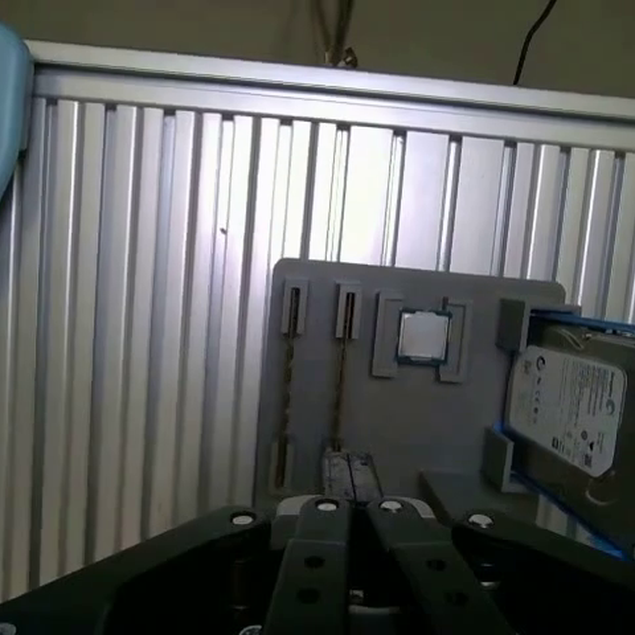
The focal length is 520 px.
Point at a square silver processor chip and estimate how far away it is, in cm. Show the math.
Pixel: (422, 338)
Edges: (420, 363), (426, 311)
Apparent size = sqrt((426 - 420)^2 + (363 - 311)^2) = 52 px
True size ≈ 3.6 cm
Distance = focal length * true size / apparent size = 520 * 3.6 / 52 = 36.0 cm
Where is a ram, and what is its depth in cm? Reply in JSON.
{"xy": [340, 389], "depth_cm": 36.3}
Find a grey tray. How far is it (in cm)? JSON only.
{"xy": [410, 423], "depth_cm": 37.1}
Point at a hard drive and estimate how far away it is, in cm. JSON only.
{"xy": [582, 404], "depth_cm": 28.1}
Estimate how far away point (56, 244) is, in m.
0.359
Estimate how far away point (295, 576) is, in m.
0.085
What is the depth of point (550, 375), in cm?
31.3
